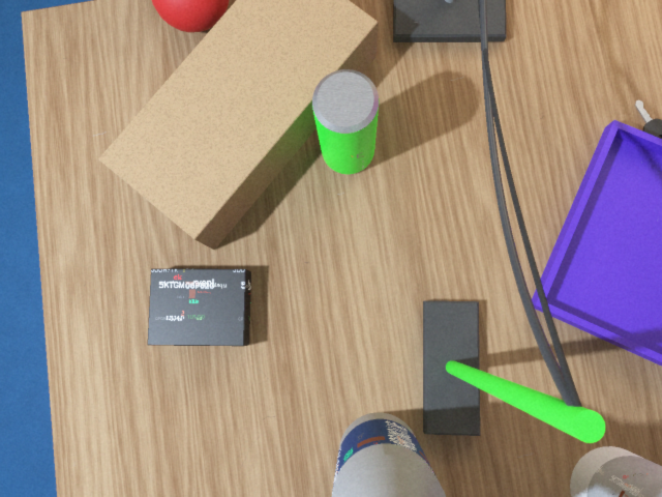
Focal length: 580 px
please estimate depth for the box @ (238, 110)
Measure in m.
0.527 metres.
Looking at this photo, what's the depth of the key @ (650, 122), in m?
0.579 metres.
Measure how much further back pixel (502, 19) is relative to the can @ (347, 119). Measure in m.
0.130 metres.
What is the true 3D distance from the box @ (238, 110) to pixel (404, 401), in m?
0.312 metres.
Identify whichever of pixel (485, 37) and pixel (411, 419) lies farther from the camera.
Pixel (411, 419).
